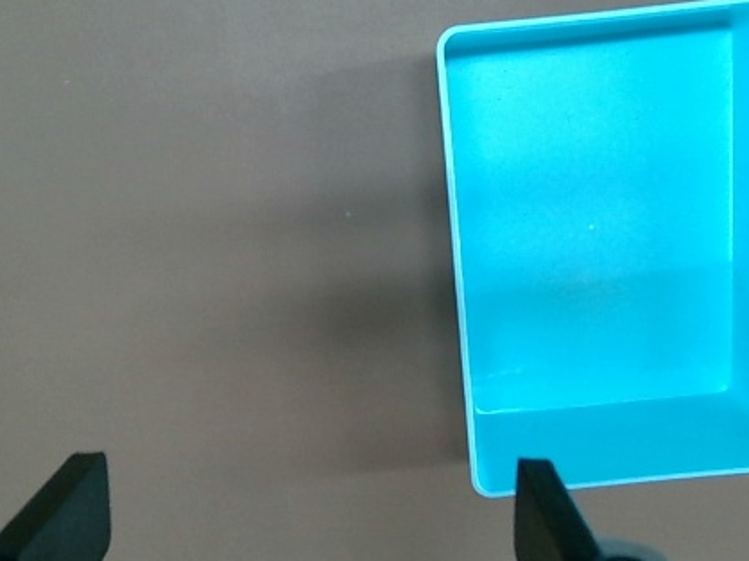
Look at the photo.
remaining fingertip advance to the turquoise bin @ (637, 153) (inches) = 14.8
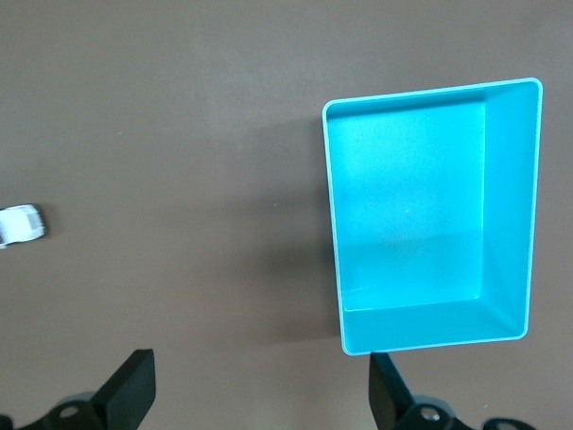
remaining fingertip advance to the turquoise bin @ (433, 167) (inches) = 14.2
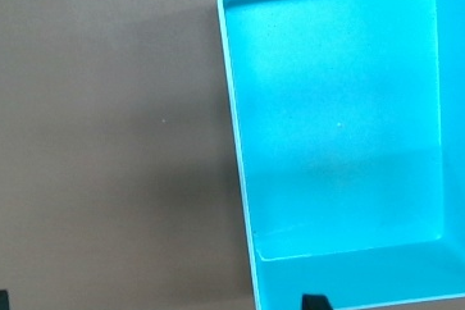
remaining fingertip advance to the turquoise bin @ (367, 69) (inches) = 14.7
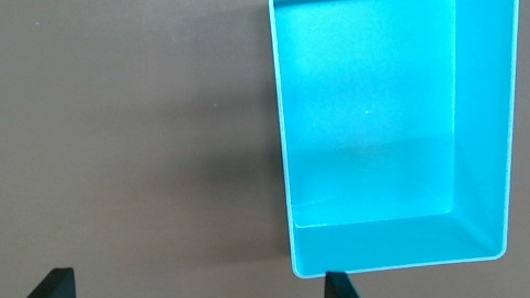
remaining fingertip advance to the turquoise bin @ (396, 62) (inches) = 14.4
